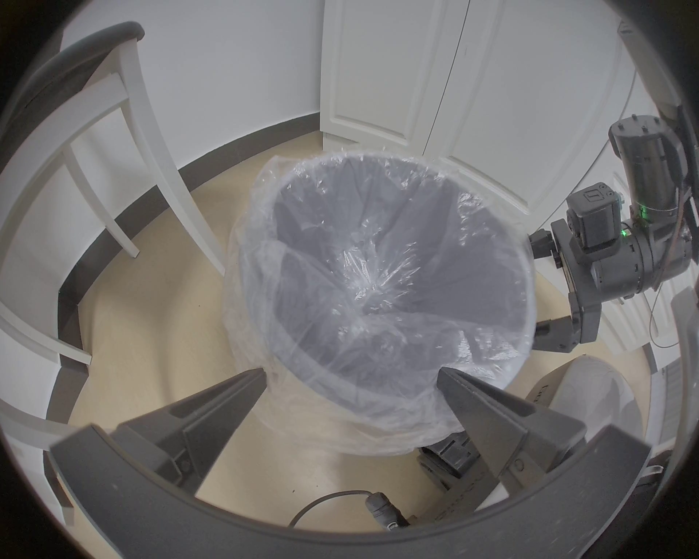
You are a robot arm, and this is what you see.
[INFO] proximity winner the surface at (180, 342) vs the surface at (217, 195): the surface at (180, 342)
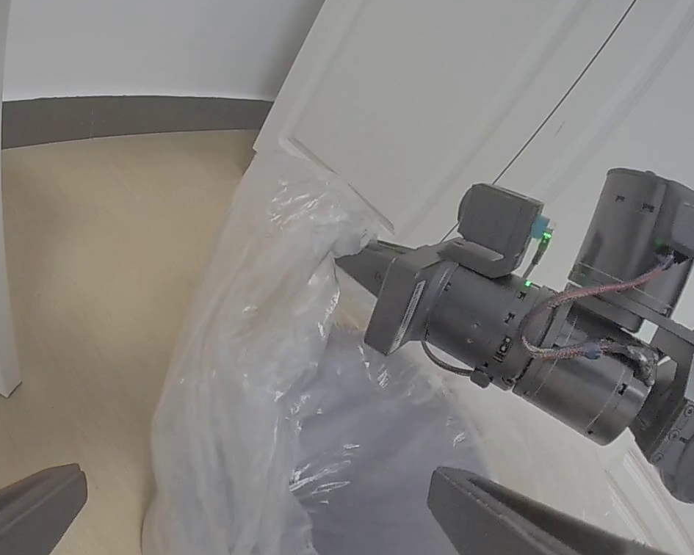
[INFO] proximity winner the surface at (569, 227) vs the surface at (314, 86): the surface at (569, 227)
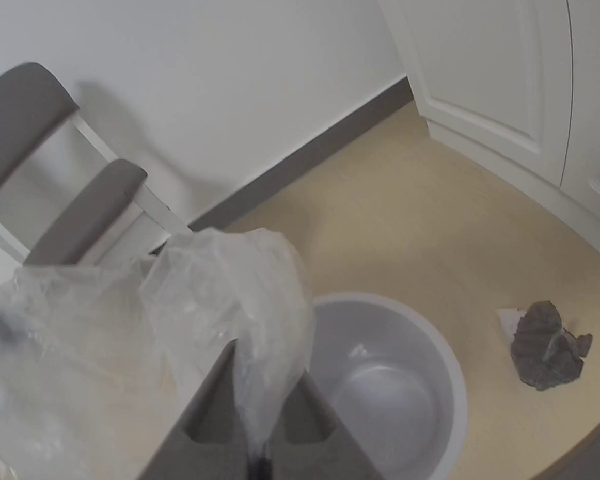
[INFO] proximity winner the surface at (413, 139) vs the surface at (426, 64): the surface at (426, 64)
